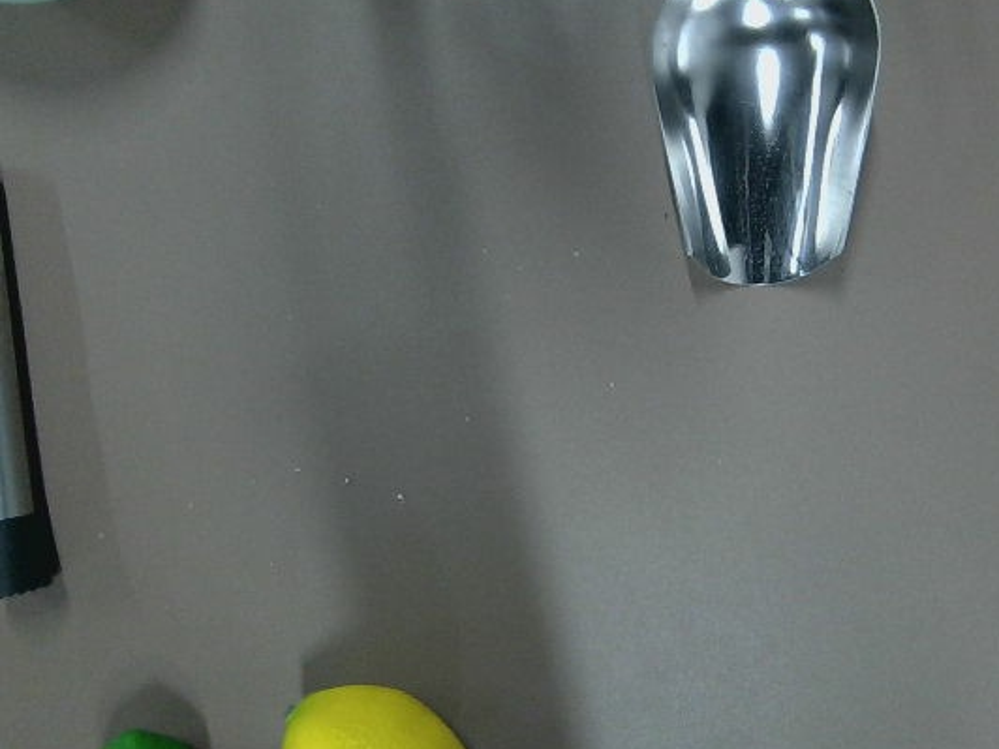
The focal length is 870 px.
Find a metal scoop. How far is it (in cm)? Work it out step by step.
Pixel: (765, 49)
Edge pixels: (656, 85), (874, 85)
Size in the image = 874 - 656 = 218 px
Physical size ≈ 9.3 cm
Distance = focal length · physical size / size in the image = 870 · 9.3 / 218 = 37.1 cm
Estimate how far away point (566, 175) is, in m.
0.411
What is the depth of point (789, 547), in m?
0.404
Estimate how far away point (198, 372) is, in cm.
41.8
